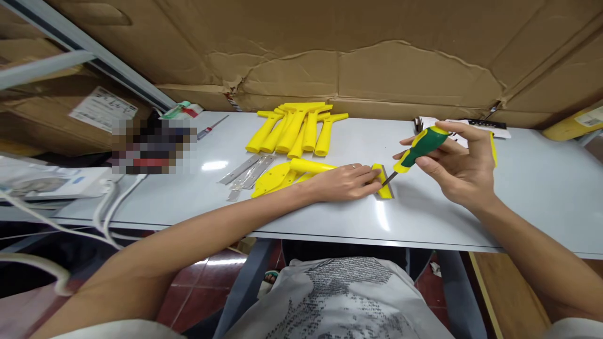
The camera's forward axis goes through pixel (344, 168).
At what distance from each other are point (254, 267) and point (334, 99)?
0.58 meters

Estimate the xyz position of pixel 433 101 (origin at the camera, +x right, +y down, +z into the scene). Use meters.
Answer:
(0.217, -0.217, 0.370)

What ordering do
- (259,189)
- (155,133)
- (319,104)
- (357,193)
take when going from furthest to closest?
(155,133), (319,104), (259,189), (357,193)

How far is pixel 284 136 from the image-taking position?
32.5 cm

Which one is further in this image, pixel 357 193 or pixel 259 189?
pixel 259 189

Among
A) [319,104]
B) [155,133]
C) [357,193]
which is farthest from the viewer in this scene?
[155,133]

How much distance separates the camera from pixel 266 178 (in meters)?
0.30

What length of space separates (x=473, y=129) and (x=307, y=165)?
0.23 m

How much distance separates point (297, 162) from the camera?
26.8cm

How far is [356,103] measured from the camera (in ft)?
1.28

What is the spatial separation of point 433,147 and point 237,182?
0.35 m

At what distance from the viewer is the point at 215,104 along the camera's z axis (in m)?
0.42

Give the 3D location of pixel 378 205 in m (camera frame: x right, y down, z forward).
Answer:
(0.062, 0.090, 0.275)

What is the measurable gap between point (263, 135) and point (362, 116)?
0.27 meters

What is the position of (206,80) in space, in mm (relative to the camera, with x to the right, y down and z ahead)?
(-336, -281, 368)

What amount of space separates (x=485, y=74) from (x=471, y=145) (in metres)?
0.31

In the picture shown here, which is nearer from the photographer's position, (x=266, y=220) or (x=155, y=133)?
(x=266, y=220)

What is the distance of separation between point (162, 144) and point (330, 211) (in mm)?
430

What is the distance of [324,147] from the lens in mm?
324

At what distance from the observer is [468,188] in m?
0.17

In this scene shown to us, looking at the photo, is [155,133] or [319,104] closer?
[319,104]

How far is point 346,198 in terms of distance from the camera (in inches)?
8.84

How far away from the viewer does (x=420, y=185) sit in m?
0.30
